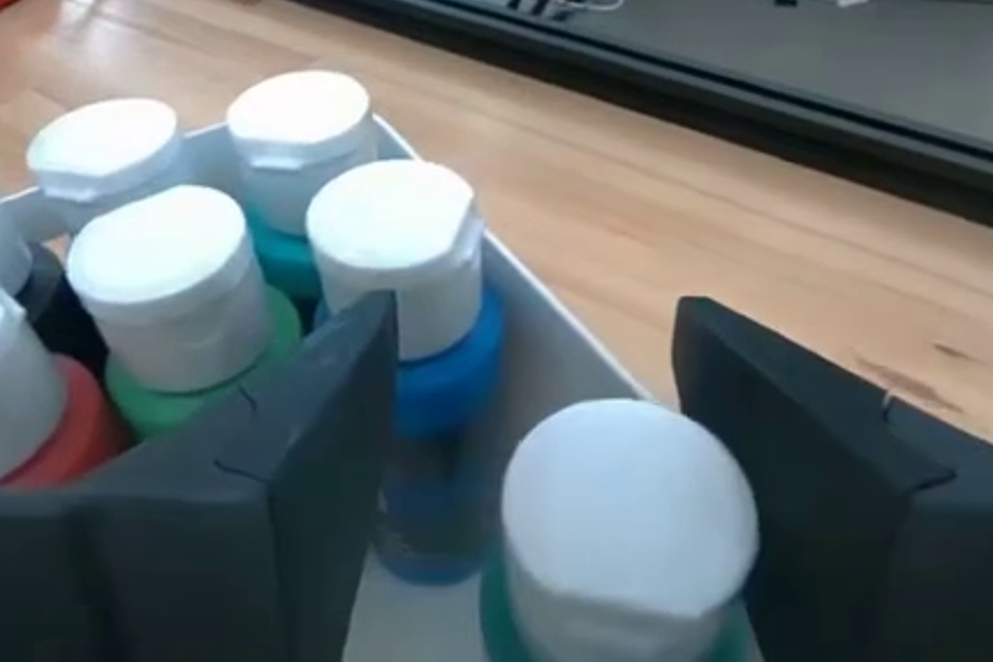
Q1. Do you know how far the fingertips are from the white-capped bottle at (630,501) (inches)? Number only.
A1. 1.4

